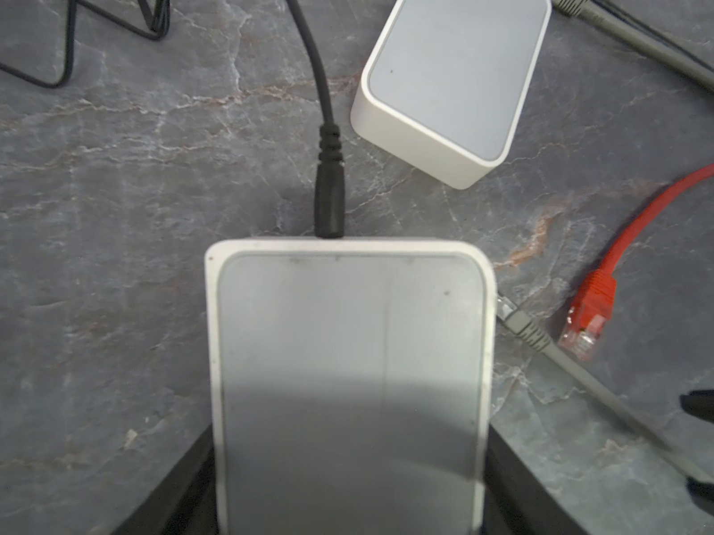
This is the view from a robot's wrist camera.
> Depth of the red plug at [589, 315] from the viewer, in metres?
0.143 metres.
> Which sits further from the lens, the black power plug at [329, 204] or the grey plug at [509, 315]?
The grey plug.
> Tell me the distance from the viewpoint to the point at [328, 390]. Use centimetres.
6.9 centimetres.
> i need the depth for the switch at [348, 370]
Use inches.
2.7 inches.
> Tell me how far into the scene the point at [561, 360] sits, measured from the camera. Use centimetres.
14.6 centimetres.
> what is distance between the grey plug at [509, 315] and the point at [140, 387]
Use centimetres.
15.2 centimetres.
